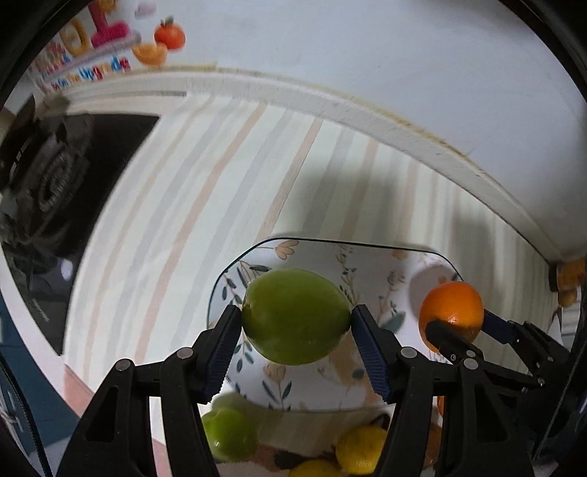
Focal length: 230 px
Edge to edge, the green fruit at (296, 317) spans five centimetres.
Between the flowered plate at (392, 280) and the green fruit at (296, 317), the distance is fifteen centimetres.
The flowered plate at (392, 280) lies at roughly twenty-one centimetres from the camera.
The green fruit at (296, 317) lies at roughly ten centimetres from the camera.
